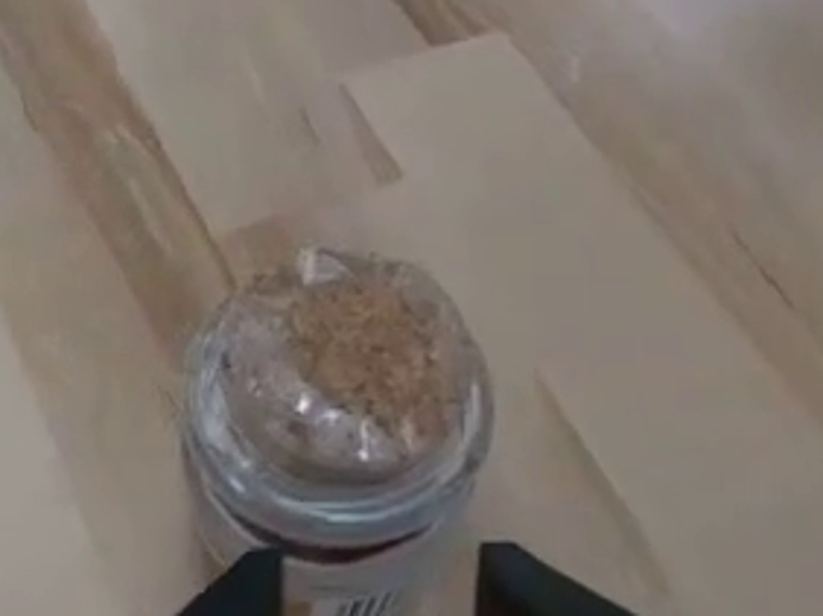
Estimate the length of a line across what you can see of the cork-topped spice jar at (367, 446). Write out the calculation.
Physical span ≈ 3.6 cm
Endpoints: (185, 446), (485, 446)
Span in pixels = 485 - 185 = 300 px
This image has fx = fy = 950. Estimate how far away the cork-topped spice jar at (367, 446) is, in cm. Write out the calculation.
Depth = focal length · physical span / span in pixels = 950 · 3.6 / 300 = 11.4 cm
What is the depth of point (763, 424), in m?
0.180
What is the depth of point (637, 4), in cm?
23.3
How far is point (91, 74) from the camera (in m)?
0.210
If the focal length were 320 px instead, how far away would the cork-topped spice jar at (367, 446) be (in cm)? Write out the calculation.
Depth = focal length · physical span / span in pixels = 320 · 3.6 / 300 = 3.8 cm
